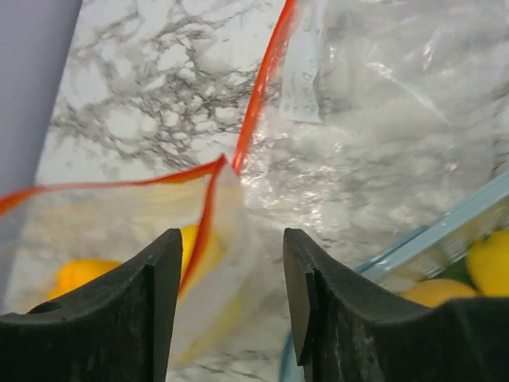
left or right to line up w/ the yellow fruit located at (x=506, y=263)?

Right

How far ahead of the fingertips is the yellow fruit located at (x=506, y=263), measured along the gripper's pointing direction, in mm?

31 millimetres

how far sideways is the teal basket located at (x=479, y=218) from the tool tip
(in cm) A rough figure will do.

Right 12 centimetres

